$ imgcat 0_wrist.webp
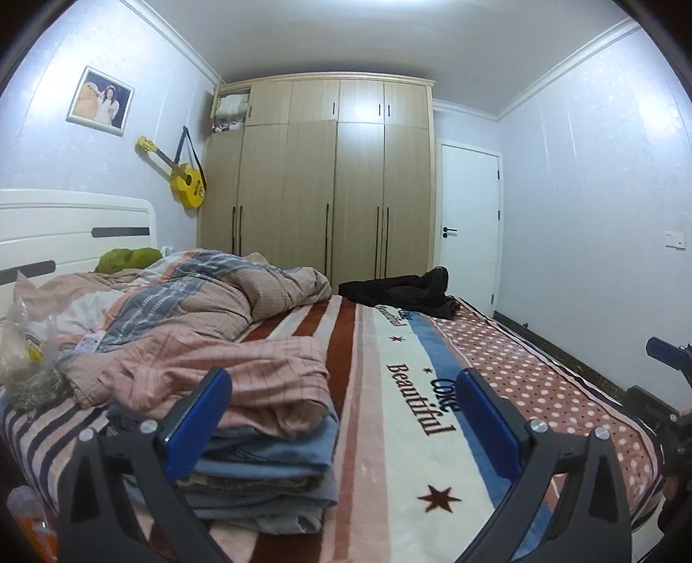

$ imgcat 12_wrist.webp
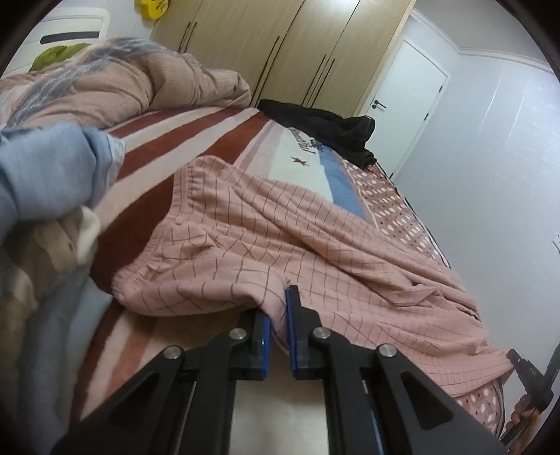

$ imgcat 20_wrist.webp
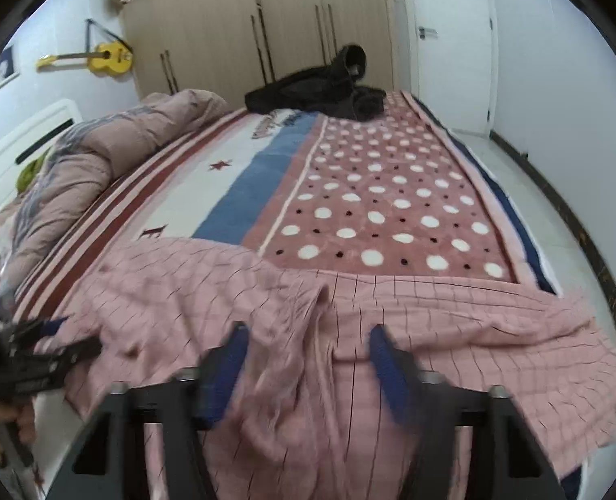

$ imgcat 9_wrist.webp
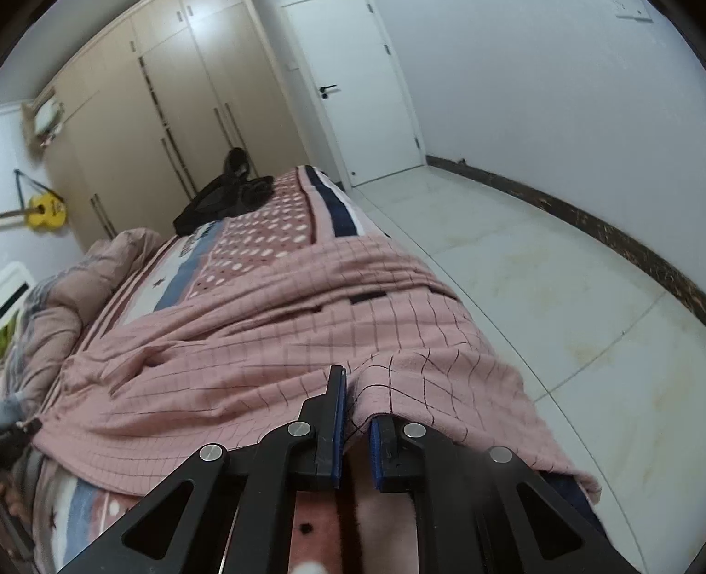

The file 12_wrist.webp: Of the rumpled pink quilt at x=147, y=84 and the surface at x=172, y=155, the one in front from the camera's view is the surface at x=172, y=155.
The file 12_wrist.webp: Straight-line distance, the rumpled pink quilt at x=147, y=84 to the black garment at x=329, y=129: 0.71 m.
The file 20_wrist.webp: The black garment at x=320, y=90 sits 0.58 m from the camera.
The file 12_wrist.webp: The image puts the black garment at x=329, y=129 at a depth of 0.80 m.
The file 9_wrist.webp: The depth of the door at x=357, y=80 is 2.03 m.
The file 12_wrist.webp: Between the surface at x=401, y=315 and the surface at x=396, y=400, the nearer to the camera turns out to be the surface at x=396, y=400.
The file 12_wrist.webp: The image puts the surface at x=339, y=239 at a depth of 0.28 m.
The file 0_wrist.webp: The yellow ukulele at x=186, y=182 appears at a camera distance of 1.80 m.
